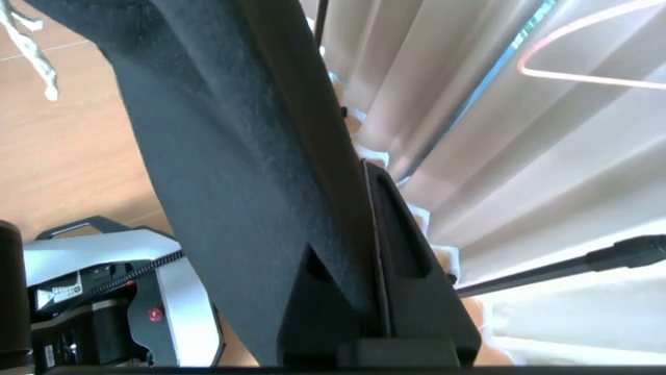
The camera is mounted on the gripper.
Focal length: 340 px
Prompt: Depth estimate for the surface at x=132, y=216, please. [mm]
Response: 1094 millimetres

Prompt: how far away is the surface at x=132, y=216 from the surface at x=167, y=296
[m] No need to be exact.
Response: 0.42 metres

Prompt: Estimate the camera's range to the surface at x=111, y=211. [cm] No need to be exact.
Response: 109 centimetres

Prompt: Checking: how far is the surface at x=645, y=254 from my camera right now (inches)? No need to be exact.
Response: 14 inches

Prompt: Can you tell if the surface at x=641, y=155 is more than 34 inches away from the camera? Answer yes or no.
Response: no

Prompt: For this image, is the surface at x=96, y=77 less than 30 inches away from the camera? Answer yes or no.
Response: no

